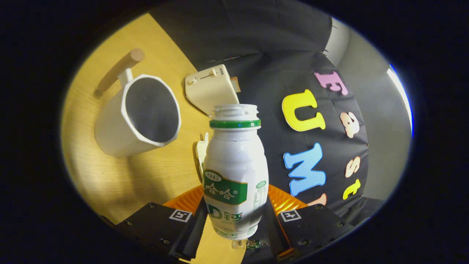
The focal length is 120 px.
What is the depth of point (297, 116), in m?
0.759
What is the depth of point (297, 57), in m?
0.837
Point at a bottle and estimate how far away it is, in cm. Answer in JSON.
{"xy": [234, 172], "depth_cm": 7.7}
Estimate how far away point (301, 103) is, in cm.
77.3
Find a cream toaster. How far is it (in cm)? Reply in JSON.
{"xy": [210, 90], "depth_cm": 34.9}
